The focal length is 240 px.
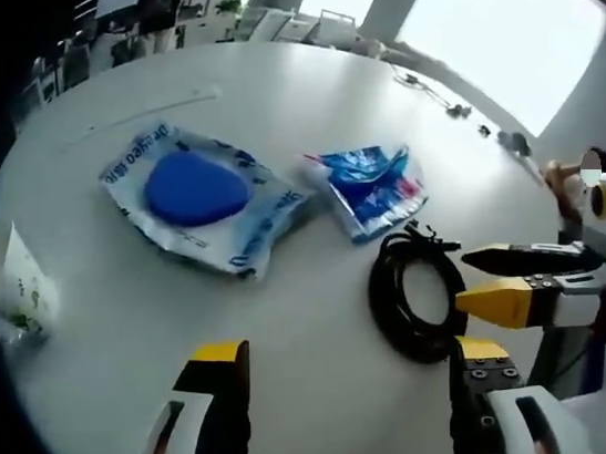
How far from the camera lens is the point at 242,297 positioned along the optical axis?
15.3 cm

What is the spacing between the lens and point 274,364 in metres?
0.129

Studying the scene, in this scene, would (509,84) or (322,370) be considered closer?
(322,370)

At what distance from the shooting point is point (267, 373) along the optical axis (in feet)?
0.409

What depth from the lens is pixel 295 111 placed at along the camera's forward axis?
33.3cm

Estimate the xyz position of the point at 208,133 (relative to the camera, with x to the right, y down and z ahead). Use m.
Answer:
(-0.121, -0.116, 0.260)

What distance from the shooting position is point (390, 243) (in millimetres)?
198

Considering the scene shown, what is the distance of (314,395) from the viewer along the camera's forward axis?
0.392ft

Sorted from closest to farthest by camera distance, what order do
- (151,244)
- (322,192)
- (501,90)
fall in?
(151,244) < (322,192) < (501,90)

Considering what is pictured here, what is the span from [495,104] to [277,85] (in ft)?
6.327

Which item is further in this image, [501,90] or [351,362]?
[501,90]

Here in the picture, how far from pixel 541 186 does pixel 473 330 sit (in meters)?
0.950

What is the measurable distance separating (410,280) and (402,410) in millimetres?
111

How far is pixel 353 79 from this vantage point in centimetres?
54.5

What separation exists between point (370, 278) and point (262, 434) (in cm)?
14.2

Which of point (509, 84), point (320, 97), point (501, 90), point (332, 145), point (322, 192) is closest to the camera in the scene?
point (322, 192)

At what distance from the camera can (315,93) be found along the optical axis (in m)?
0.401

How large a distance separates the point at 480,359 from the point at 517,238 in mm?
368

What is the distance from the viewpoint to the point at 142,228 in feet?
0.491

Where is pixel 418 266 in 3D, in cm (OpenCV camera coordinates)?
(10.6, 3.6, 19.6)

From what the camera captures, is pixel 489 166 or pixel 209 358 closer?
pixel 209 358

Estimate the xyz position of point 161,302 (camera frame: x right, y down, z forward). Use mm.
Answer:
(-102, 50, 137)

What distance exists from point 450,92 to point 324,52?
0.902m
